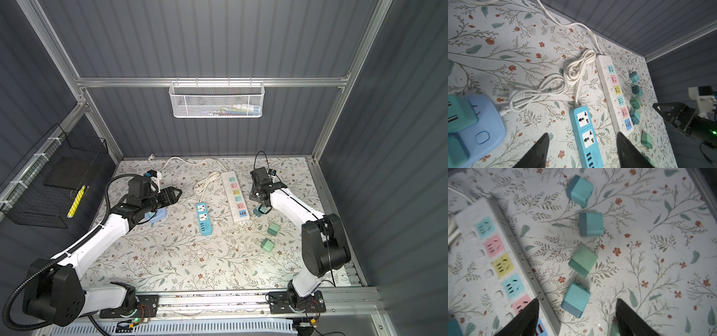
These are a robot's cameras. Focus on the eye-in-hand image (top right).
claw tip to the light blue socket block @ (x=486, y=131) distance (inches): 6.9
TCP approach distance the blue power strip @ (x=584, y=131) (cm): 11.2
